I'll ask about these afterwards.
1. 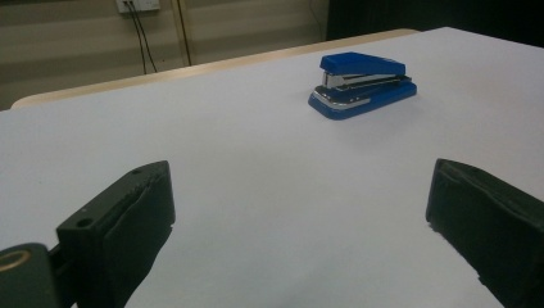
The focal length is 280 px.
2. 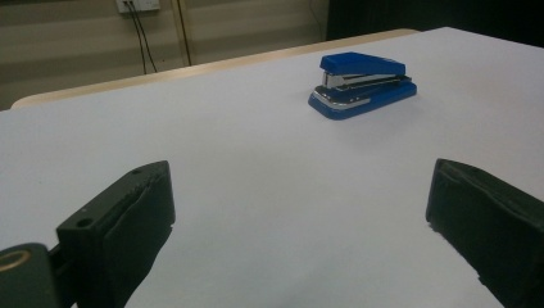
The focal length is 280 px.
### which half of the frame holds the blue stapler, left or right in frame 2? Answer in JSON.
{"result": "right"}

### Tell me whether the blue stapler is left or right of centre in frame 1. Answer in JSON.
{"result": "right"}

